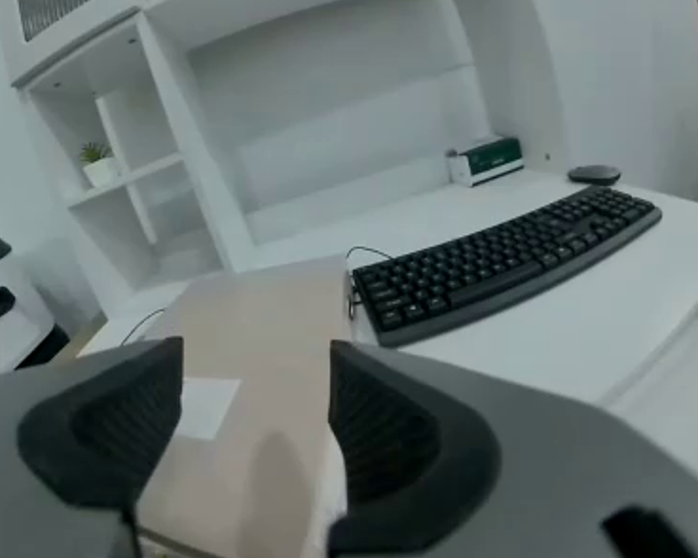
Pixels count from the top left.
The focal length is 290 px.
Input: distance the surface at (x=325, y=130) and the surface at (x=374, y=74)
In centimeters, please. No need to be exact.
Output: 19
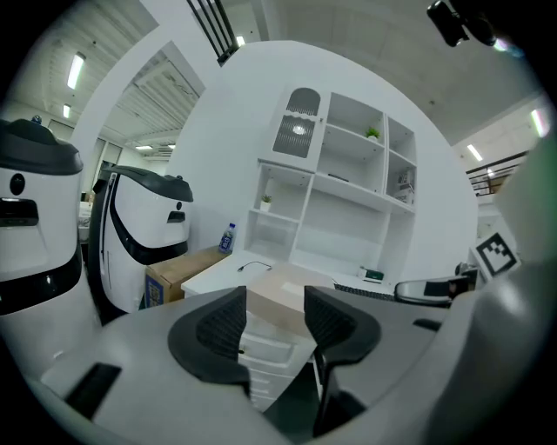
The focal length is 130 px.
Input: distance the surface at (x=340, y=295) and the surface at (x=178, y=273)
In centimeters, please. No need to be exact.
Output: 59
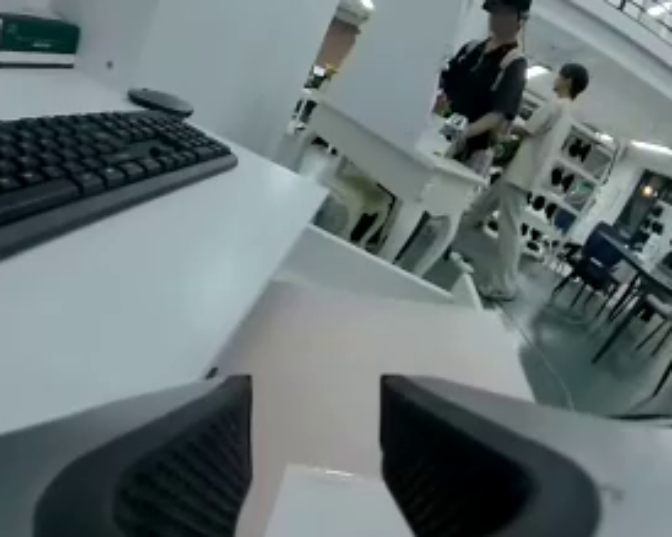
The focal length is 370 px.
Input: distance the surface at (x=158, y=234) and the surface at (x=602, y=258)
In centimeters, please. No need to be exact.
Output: 430
